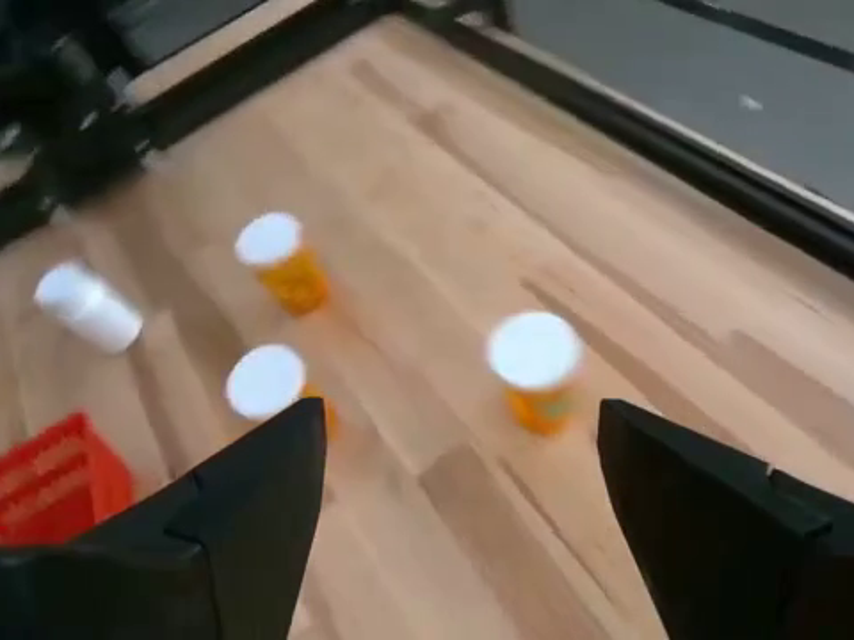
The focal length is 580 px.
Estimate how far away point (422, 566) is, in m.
0.309
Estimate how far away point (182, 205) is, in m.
0.546
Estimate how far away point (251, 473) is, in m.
0.074
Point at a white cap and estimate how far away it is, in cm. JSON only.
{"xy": [534, 340], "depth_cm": 29.3}
